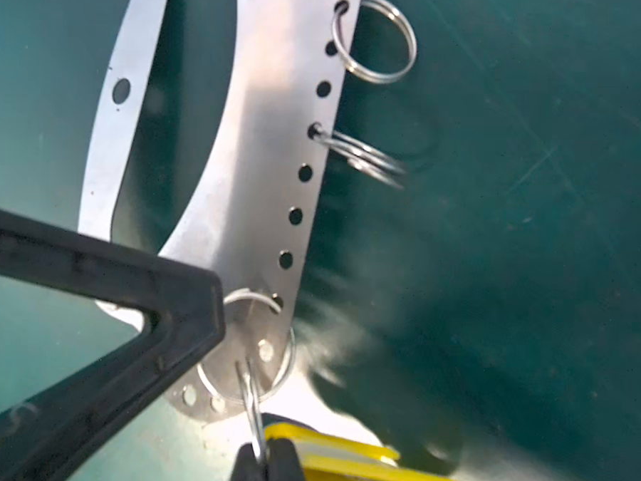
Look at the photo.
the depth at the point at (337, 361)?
13.6 cm
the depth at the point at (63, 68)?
16.0 cm
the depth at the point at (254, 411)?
13.1 cm
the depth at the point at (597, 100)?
11.3 cm
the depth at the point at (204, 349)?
10.1 cm
